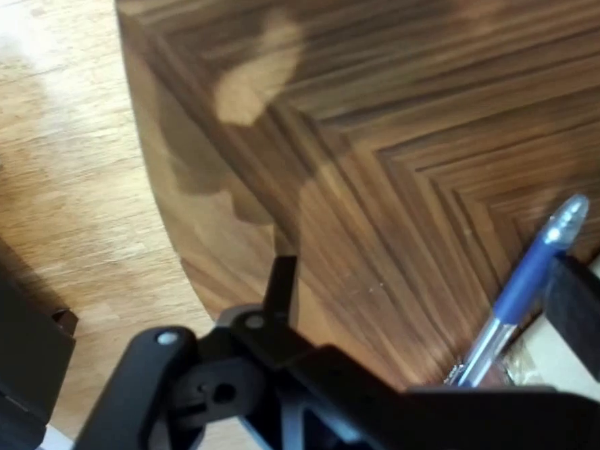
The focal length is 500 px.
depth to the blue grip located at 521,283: 0.165 m
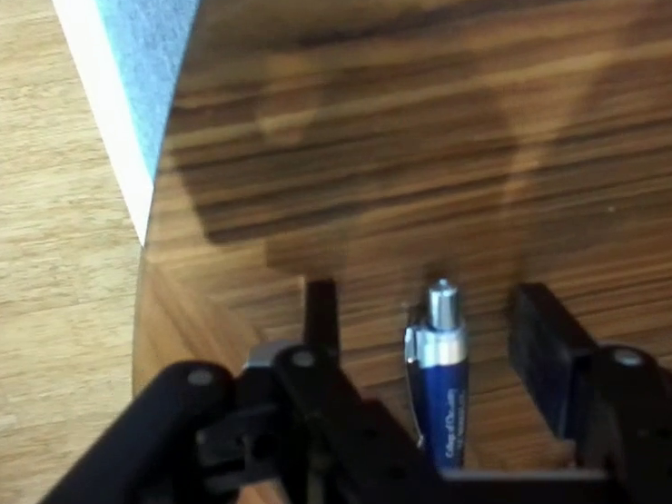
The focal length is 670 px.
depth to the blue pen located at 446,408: 0.171 m
